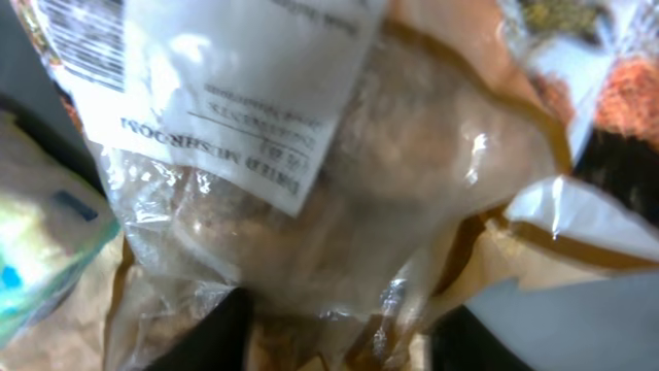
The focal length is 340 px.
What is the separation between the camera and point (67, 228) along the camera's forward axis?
88mm

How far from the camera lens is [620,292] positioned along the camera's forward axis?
95mm

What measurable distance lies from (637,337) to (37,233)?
0.17 metres

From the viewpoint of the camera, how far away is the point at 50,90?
92 millimetres

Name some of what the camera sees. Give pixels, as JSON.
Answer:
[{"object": "orange-printed pack", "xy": [618, 94]}, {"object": "clear plastic bag", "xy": [340, 175]}]

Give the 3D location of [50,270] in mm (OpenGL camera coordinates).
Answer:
(-73, -22, -86)

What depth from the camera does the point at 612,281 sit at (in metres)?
0.10

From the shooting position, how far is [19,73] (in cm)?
9.0

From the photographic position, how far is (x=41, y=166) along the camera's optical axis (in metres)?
0.10

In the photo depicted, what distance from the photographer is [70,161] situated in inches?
3.97

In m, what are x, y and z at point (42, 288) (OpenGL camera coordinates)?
(-0.076, -0.027, -0.087)

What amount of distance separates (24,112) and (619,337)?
0.618 feet

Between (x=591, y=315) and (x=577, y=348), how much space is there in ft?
0.04

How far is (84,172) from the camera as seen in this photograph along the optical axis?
0.10 m
